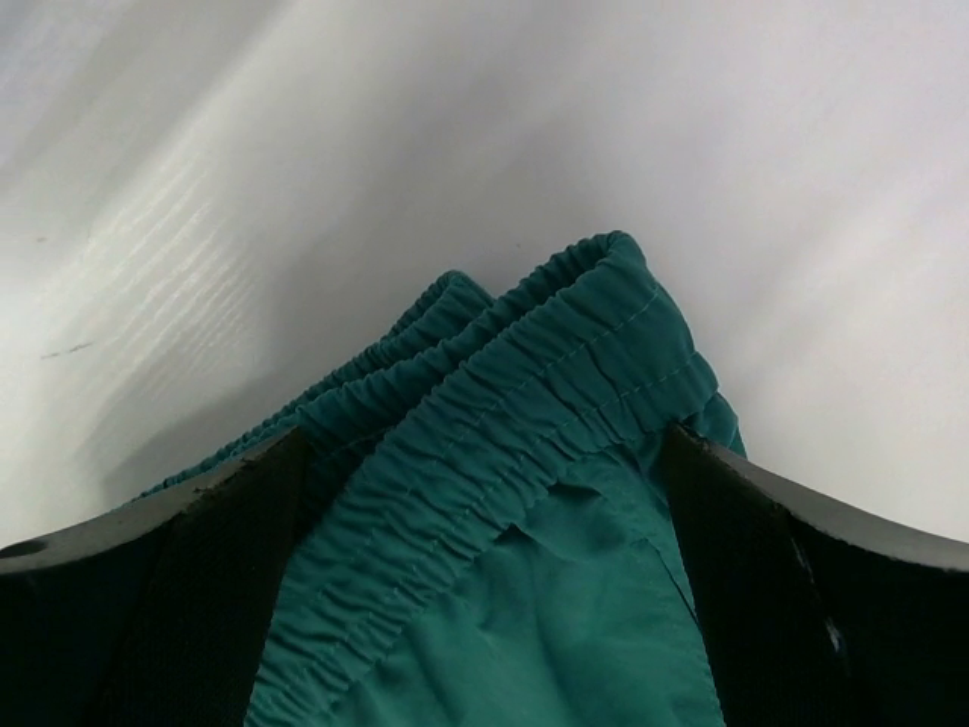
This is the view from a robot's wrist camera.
> Are the gripper and the elastic waistband at <530, 394> aligned to within 3.3 centimetres?
A. No
B. Yes
B
> How far ahead of the fingertips is the elastic waistband at <530, 394>, measured along the gripper's pointing direction?
0.7 centimetres.
